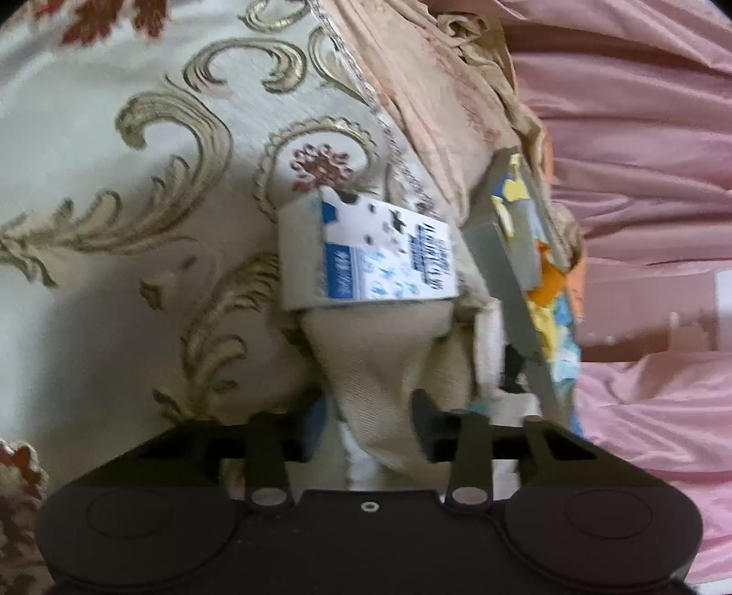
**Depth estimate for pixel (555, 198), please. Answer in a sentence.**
The camera sees pixel (555, 198) at a depth of 55.9 centimeters.

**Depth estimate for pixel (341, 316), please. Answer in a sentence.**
The camera sees pixel (341, 316) at a depth of 16.2 centimeters.

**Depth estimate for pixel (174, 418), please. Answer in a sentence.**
The camera sees pixel (174, 418) at a depth of 11.6 centimeters.

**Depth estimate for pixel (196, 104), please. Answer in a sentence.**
The camera sees pixel (196, 104) at a depth of 11.9 centimeters.

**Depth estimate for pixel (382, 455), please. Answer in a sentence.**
The camera sees pixel (382, 455) at a depth of 16.2 centimeters.

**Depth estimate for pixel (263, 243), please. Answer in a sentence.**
The camera sees pixel (263, 243) at a depth of 15.3 centimeters.

